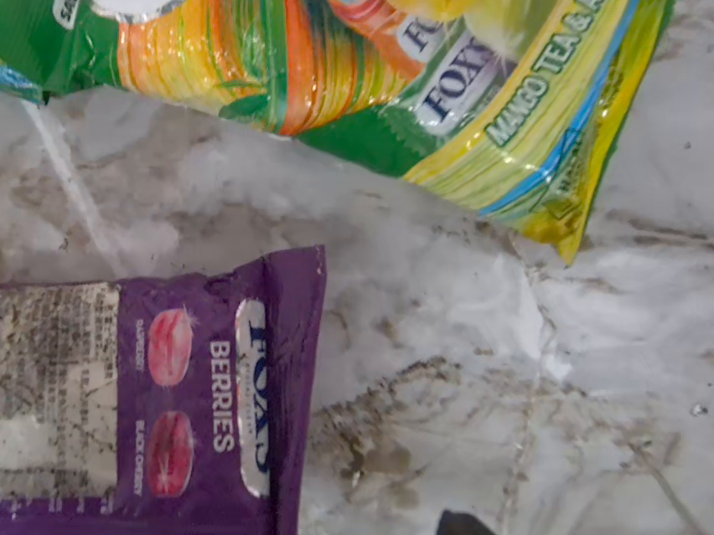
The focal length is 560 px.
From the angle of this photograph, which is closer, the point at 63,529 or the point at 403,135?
the point at 63,529

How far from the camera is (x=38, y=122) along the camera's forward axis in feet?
0.49

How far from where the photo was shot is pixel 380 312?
17.0 cm

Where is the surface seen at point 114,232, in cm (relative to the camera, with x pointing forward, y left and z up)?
(15.3, 7.1, 0.9)

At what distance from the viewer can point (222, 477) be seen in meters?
0.13

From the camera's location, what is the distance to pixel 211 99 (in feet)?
0.46

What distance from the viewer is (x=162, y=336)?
13.2cm

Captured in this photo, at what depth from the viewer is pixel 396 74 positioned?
0.14m

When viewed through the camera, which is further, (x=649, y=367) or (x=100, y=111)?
(x=649, y=367)

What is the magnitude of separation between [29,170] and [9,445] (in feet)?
0.25

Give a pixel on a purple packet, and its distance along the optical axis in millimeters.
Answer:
[46,402], 120 millimeters

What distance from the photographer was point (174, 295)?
13.6 centimetres

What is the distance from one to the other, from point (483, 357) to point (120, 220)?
10.9 cm

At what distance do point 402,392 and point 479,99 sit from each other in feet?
0.25

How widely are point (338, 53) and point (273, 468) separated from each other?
0.304 feet

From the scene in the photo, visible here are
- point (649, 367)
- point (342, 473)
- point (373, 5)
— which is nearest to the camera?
point (373, 5)

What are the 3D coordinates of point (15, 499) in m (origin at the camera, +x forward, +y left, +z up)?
(0.115, 0.078, -0.051)

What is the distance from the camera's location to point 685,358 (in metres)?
0.19
